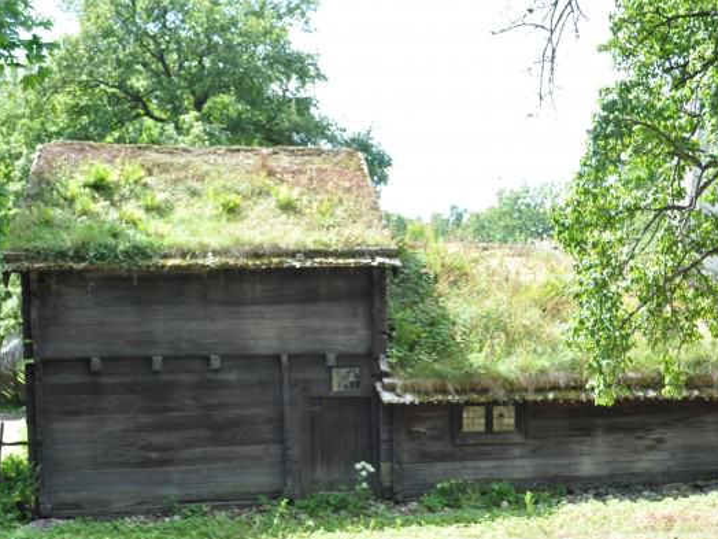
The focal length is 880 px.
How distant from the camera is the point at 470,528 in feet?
44.5

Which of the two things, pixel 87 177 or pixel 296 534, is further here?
pixel 87 177

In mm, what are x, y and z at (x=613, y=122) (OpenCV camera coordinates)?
(3320, -1915, 11414)

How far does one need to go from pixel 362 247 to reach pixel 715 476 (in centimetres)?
859

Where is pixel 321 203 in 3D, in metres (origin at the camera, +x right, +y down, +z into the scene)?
(-0.80, -1.40, 18.68)

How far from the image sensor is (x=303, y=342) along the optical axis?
16.9m

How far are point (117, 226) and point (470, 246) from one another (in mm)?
8776

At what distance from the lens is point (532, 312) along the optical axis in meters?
18.8

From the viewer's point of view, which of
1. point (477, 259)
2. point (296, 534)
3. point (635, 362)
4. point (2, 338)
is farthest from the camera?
point (2, 338)

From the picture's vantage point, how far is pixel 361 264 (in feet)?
54.8

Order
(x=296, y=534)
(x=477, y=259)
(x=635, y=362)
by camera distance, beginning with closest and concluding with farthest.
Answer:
(x=296, y=534)
(x=635, y=362)
(x=477, y=259)

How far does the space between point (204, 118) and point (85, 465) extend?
18826mm

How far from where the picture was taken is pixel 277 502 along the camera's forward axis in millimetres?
16626

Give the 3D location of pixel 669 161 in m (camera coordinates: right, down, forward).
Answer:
(4.56, -1.59, 12.81)

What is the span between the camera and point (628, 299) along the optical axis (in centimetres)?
2009

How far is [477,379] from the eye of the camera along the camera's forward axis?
16.6 metres

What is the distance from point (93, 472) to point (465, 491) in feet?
23.1

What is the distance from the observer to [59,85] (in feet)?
105

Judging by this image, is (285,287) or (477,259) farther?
(477,259)

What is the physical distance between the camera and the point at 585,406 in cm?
1732

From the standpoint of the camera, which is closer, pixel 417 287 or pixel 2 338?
pixel 417 287

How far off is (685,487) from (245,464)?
8.77 metres

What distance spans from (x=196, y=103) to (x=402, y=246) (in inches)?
625
